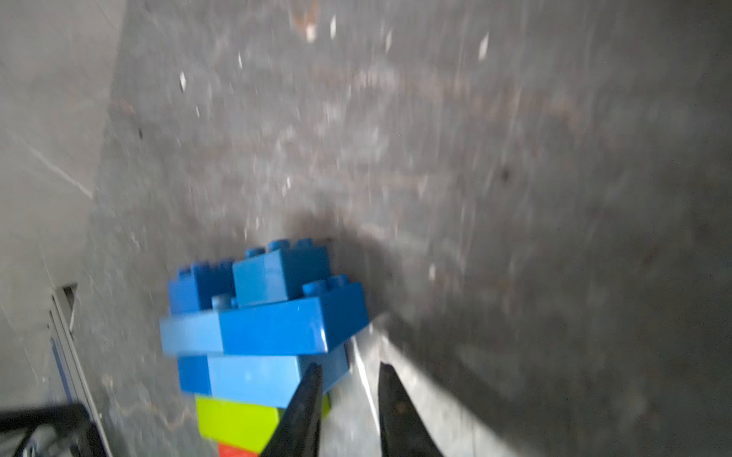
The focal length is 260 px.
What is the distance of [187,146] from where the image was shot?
7.57 inches

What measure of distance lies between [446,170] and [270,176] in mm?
96

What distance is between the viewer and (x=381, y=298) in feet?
0.37

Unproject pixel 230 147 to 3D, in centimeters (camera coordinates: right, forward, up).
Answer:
(-7.9, 16.5, 4.9)

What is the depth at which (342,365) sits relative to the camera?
0.386 ft

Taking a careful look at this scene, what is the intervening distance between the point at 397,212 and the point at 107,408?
0.40 meters

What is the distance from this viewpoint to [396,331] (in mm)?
109

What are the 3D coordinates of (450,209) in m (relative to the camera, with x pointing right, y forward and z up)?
(0.037, 0.097, 0.007)

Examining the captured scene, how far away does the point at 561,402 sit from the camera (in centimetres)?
8.1

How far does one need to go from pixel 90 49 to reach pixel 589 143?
1.576ft

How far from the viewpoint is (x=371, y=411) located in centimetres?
11.6

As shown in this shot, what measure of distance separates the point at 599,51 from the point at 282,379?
0.14m

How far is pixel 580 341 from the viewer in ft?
0.26

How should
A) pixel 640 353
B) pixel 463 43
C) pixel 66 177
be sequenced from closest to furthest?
pixel 640 353 < pixel 463 43 < pixel 66 177

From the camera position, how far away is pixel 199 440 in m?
0.19

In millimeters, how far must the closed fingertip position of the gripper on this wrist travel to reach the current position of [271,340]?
34

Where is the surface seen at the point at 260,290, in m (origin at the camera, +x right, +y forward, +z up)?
(-0.038, 0.104, -0.023)

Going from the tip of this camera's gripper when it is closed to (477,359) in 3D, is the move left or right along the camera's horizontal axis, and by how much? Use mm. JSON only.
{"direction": "right", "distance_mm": 44}

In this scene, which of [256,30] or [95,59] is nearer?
[256,30]

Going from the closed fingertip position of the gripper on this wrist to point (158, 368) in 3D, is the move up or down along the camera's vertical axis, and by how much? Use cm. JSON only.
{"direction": "down", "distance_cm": 6.3}

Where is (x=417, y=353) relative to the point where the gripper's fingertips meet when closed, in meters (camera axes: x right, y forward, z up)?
(0.026, 0.009, 0.003)

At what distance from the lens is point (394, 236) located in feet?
0.36

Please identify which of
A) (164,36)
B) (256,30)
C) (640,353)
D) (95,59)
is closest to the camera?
(640,353)

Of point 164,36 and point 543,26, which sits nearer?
point 543,26

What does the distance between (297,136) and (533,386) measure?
0.14m

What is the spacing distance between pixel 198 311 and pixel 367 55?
140 millimetres

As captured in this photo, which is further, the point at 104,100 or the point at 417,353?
the point at 104,100
